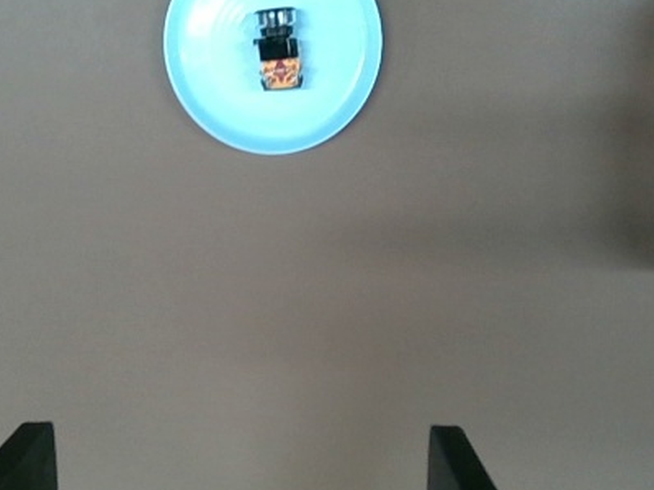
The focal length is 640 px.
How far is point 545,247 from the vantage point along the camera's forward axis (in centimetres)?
60.8

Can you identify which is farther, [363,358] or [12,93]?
[363,358]

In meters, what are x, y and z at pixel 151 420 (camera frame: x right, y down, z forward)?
(-0.182, 0.182, 0.650)

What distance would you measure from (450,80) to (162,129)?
26.1 centimetres

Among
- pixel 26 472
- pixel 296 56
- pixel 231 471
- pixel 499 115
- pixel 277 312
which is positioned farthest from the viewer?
pixel 231 471

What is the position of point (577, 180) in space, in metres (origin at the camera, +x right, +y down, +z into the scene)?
(0.227, -0.059, 0.591)

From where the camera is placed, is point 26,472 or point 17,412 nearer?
point 26,472

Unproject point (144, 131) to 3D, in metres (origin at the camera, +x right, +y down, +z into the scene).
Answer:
(-0.166, -0.104, 0.564)

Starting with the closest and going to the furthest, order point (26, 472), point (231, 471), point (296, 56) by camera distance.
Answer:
point (26, 472), point (296, 56), point (231, 471)

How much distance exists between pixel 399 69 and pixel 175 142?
0.211 m

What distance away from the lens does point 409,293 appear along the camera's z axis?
0.617 meters

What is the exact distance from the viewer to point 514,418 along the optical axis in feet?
2.167

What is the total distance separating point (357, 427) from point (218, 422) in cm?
14.3

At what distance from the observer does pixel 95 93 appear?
21.76 inches

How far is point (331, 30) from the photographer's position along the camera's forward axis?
1.766 feet

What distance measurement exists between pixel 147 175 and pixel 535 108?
1.164 ft

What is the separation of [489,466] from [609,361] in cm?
16.1

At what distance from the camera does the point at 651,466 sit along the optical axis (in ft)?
2.234

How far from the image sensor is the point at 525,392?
65.2 centimetres

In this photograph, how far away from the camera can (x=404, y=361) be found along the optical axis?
0.639m

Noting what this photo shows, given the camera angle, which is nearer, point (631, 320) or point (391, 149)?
point (391, 149)

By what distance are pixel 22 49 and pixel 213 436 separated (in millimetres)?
420

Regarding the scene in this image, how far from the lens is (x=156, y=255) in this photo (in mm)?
599
